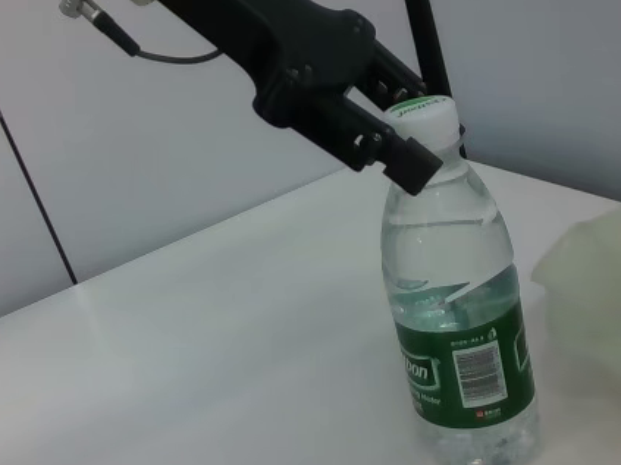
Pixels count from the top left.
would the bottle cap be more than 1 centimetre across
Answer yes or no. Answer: Yes.
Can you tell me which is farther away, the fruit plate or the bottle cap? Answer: fruit plate
